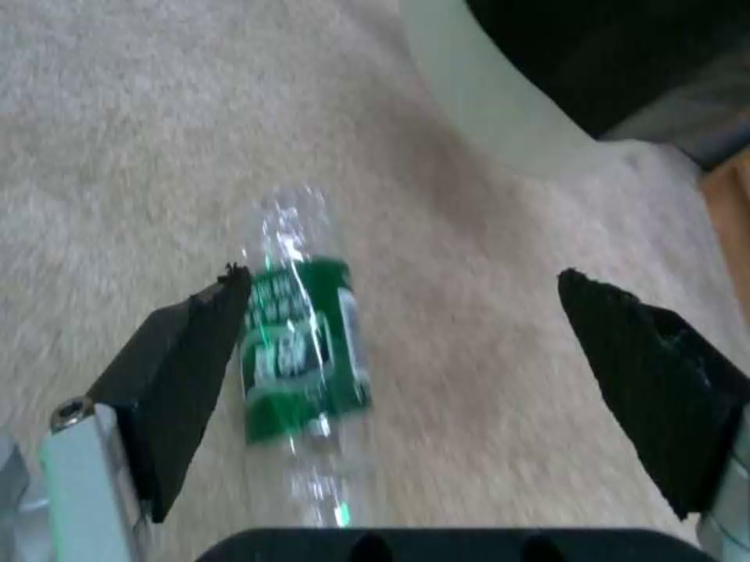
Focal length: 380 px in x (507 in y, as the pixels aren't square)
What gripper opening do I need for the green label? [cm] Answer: 5.2 centimeters
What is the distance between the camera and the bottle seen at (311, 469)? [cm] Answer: 16.0 centimeters
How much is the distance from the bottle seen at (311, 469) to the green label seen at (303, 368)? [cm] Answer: 3.3 centimeters
